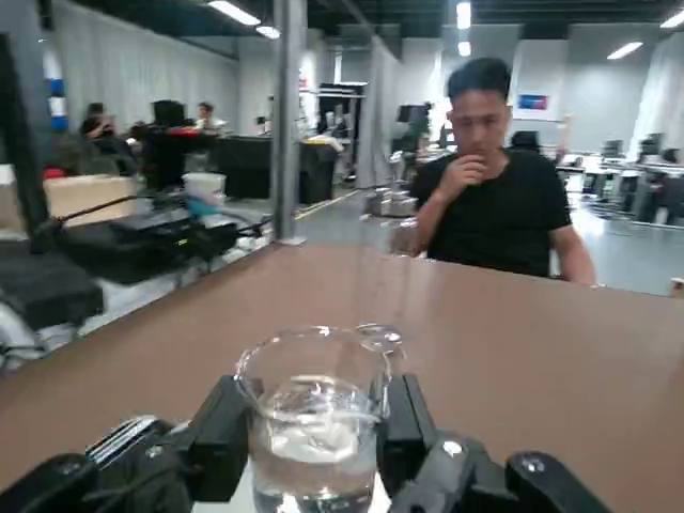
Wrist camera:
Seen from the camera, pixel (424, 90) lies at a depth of 586 cm.
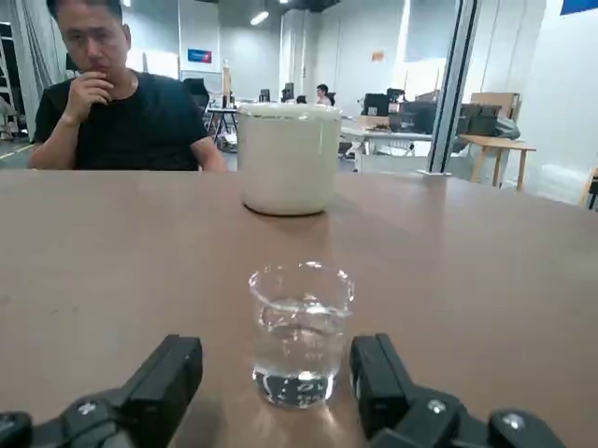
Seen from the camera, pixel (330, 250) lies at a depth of 37 cm.
